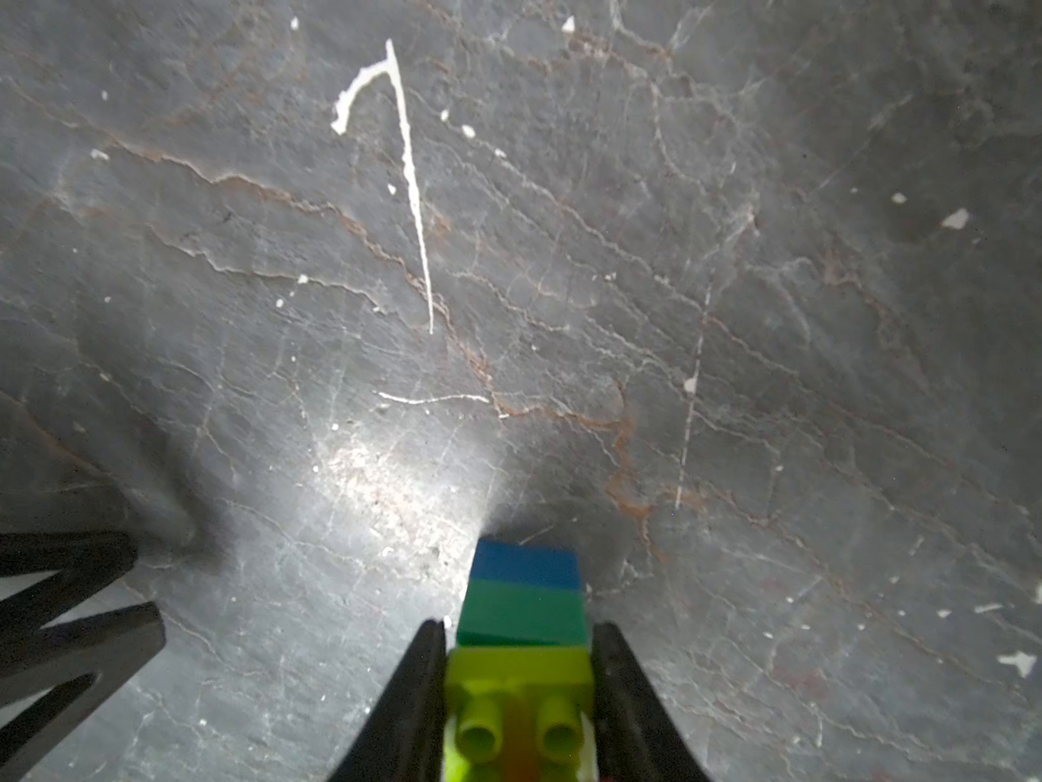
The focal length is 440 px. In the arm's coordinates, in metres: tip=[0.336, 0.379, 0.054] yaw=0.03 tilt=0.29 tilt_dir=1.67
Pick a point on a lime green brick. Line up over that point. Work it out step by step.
Lime green brick: at (519, 666)
Going straight down, the gripper lands at: (531, 642)
Offset right in the image ≈ -0.002 m
Offset up in the image ≈ 0.004 m
Image right, in the arm's axes = (cos(yaw), sin(yaw)) = (cos(0.03), sin(0.03)) = (1.000, 0.030)
Image up, in the arm's axes = (-sin(yaw), cos(yaw)) = (-0.030, 1.000)
Move = offset right × image right + offset up × image up = -0.002 × (1.000, 0.030) + 0.004 × (-0.030, 1.000) = (-0.002, 0.004) m
New position = tip + move = (0.336, 0.379) + (-0.002, 0.004) = (0.334, 0.383) m
Distance to move = √((-0.002)² + 0.004²) = 0.004 m
Lined up already (within 0.02 m)? 0.004 < 0.02, so yes
